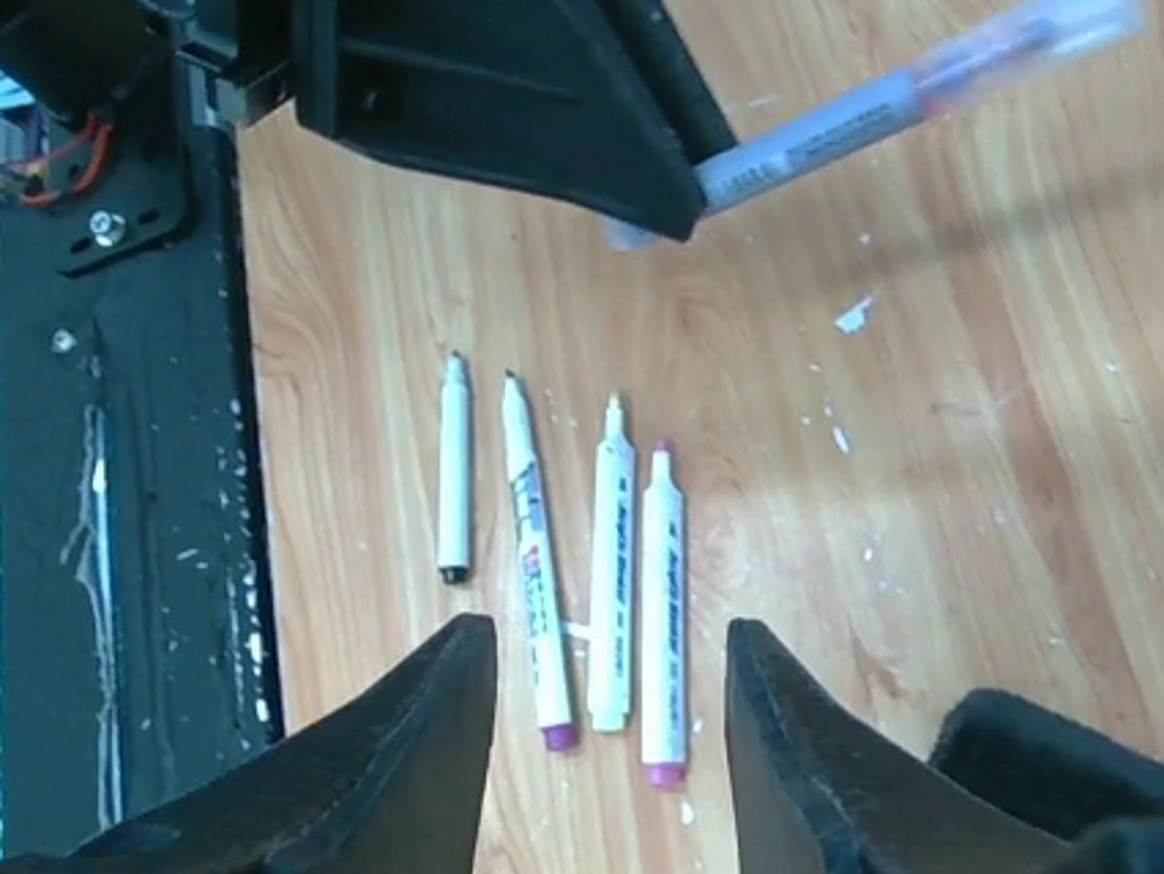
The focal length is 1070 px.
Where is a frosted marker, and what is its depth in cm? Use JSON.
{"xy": [616, 460], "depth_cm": 35.1}
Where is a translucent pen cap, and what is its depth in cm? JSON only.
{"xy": [1083, 15], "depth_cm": 17.5}
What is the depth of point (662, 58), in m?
0.220
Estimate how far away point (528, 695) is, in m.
0.349
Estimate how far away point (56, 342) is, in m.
0.445
